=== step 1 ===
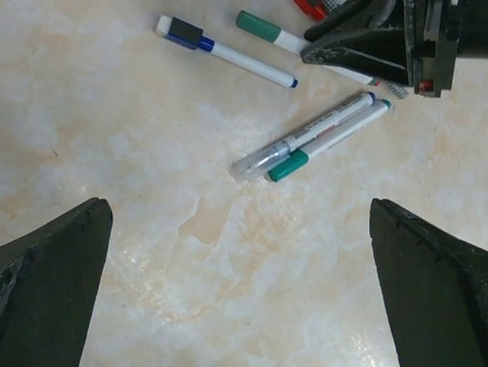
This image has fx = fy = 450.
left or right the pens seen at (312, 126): right
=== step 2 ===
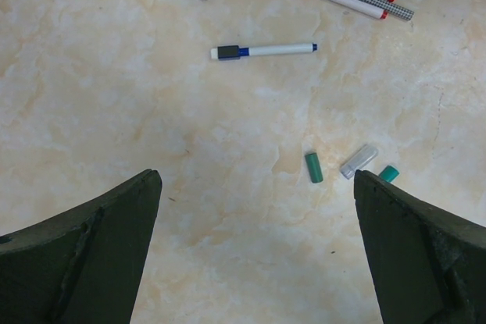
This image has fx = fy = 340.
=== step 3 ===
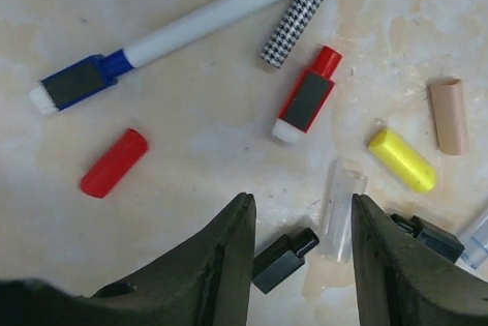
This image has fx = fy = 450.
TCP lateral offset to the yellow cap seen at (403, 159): right by 0.041m
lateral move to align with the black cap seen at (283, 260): left by 0.008m
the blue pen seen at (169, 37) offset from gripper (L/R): left by 0.051m
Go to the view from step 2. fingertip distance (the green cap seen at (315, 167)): 0.210m
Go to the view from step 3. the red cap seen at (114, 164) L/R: left
